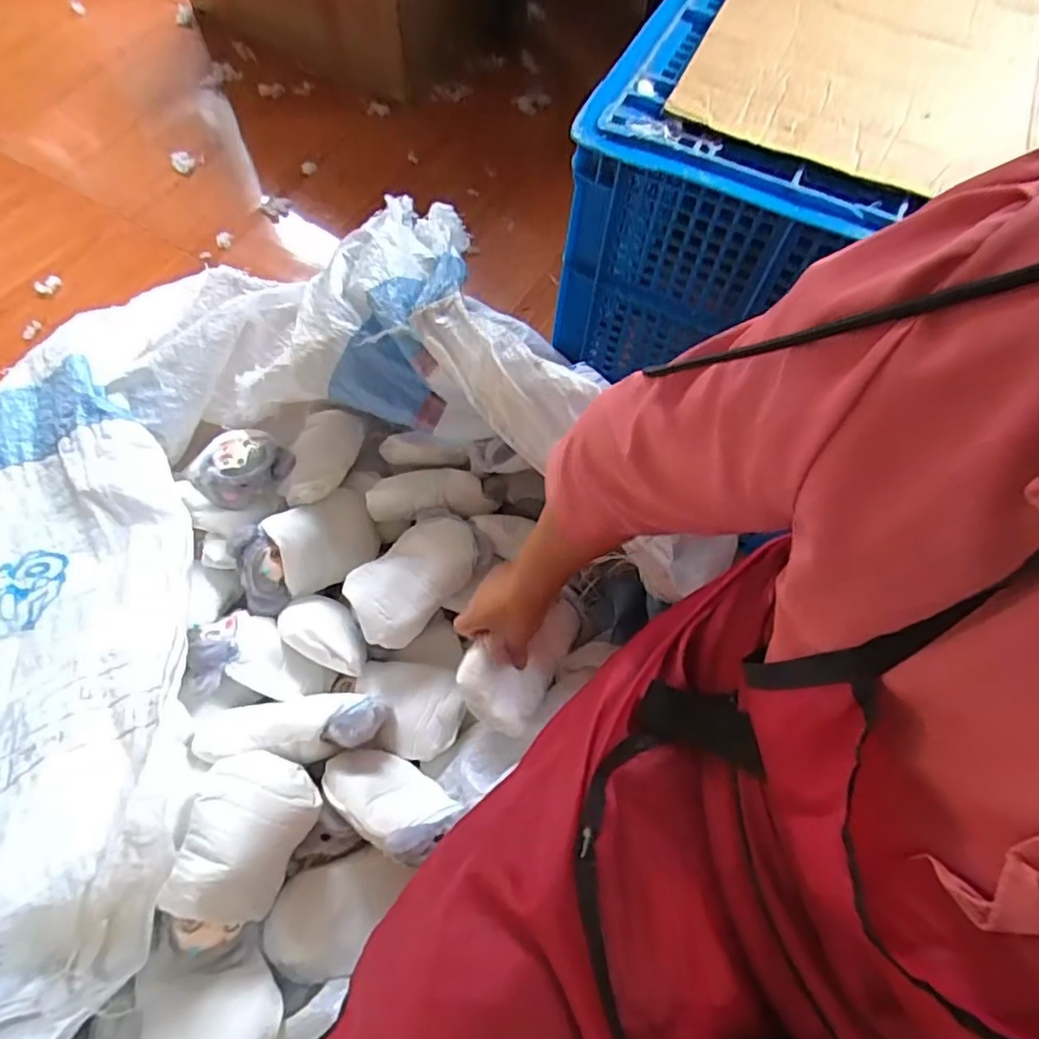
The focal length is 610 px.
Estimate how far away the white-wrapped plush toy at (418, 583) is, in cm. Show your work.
Opposite edges: (358, 623), (474, 536)
Physical size ≈ 18.0 cm
Size in the image = √((474 − 358)² + (623 − 536)²) = 145 px
Depth = focal length × physical size / size in the image = 610 × 18.0 / 145 = 75.7 cm
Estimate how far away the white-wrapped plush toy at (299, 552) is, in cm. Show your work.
Opposite edges: (240, 584), (370, 518)
Physical size ≈ 18.6 cm
Size in the image = √((370 − 240)² + (584 − 518)²) = 146 px
Depth = focal length × physical size / size in the image = 610 × 18.6 / 146 = 77.7 cm
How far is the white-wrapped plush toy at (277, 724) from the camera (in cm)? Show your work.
Opposite edges: (189, 748), (389, 714)
Physical size ≈ 21.8 cm
Size in the image = √((389 − 189)² + (748 − 714)²) = 203 px
Depth = focal length × physical size / size in the image = 610 × 21.8 / 203 = 65.5 cm
